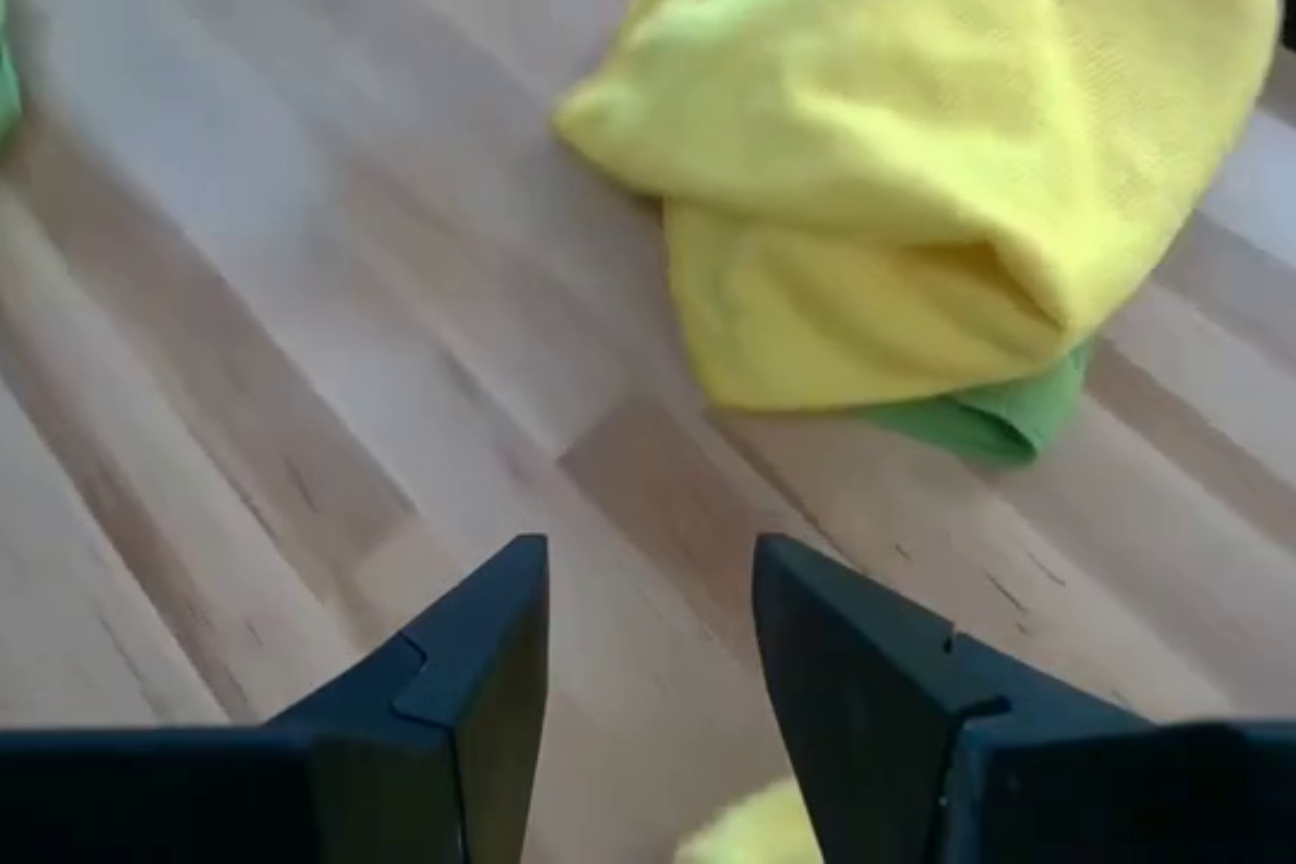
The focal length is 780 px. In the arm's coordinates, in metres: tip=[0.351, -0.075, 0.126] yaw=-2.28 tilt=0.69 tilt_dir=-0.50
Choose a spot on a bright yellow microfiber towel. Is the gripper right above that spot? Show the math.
Bright yellow microfiber towel: at (927, 164)
Going straight down, the gripper lands at: (701, 629)
Gap right in the image: about 0.062 m
Gap up in the image: about 0.103 m
Image right, in the arm's axes = (cos(yaw), sin(yaw)) = (cos(-2.28), sin(-2.28)) = (-0.651, -0.759)
Image up, in the arm's axes = (-sin(yaw), cos(yaw)) = (0.759, -0.651)
Move = gap right * image right + gap up * image up = 0.062 * (-0.651, -0.759) + 0.103 * (0.759, -0.651) = (0.038, -0.114) m
New position = tip + move = (0.351, -0.075) + (0.038, -0.114) = (0.389, -0.189) m
Length of the move = sqrt(0.038^2 + (-0.114)^2) = 0.120 m
Lined up (within 0.02 m)? 0.120 >= 0.02, so no
